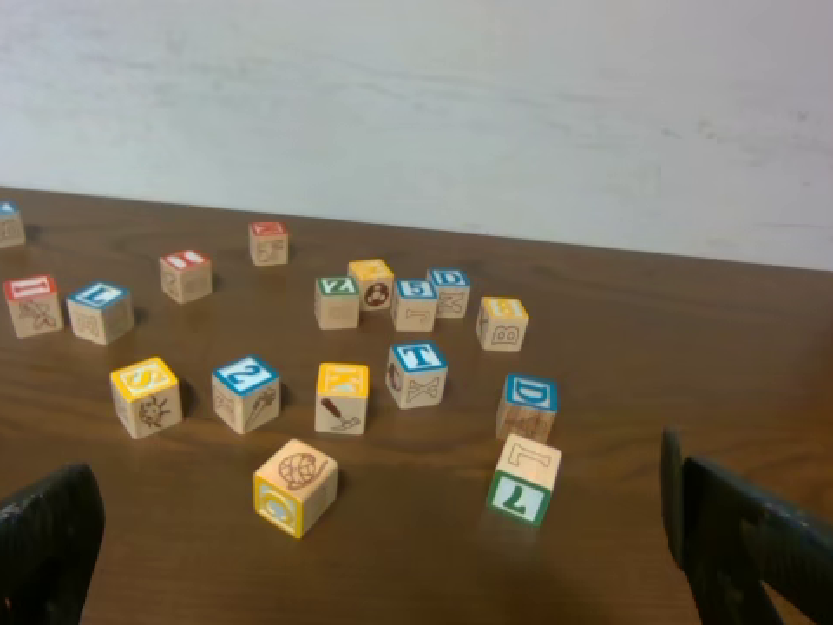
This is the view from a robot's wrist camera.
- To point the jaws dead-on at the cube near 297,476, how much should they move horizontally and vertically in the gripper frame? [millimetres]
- left: 40 millimetres, down: 114 millimetres
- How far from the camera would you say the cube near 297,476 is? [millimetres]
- 271 millimetres
